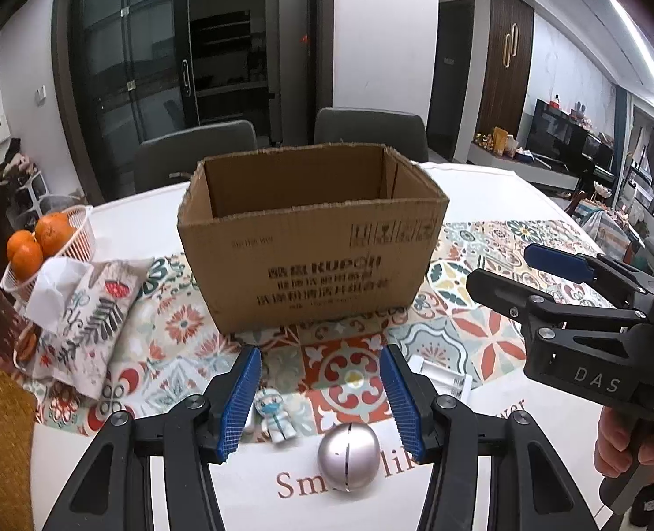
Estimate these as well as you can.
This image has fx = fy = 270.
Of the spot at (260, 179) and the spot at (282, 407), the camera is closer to the spot at (282, 407).
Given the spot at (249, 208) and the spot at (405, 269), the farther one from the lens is the spot at (249, 208).
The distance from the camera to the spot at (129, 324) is 28.2 centimetres.
